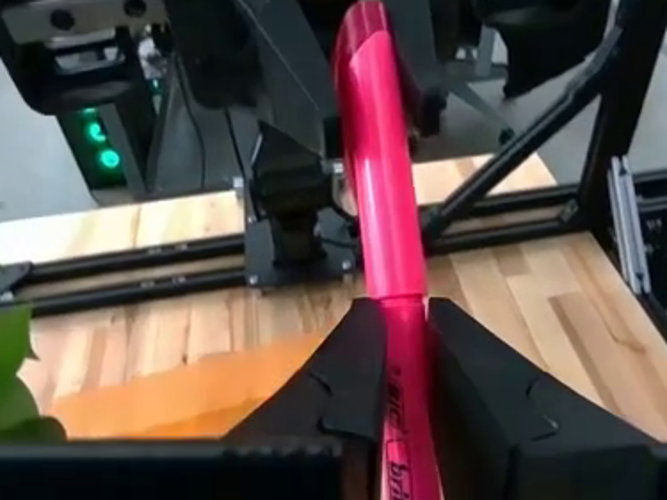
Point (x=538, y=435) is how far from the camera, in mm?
62
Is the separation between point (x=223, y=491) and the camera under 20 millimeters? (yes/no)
No.
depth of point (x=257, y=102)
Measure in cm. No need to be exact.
17
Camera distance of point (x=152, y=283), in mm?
679
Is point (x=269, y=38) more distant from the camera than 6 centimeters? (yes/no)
Yes.
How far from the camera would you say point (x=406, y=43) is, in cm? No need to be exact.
12
